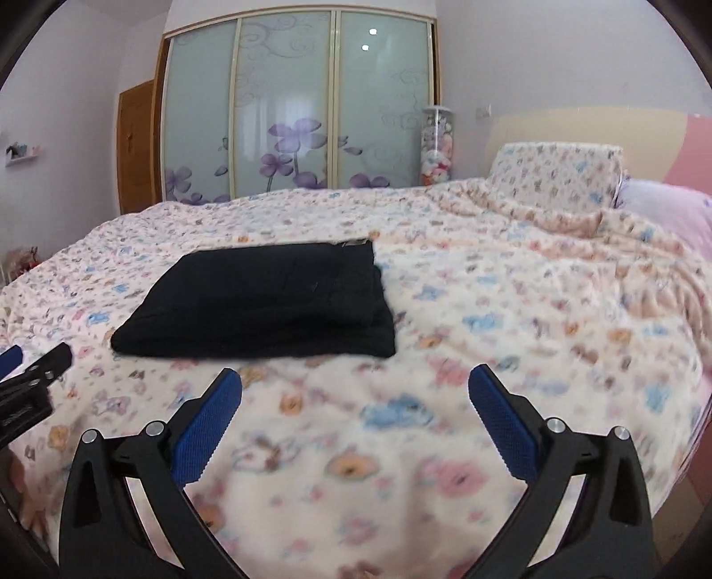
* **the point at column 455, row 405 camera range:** 0.174 m
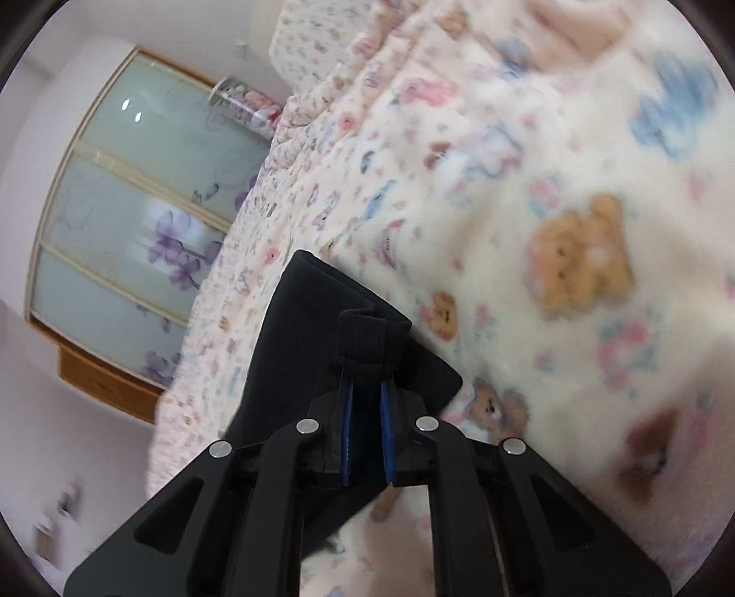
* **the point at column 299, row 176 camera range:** 0.395 m
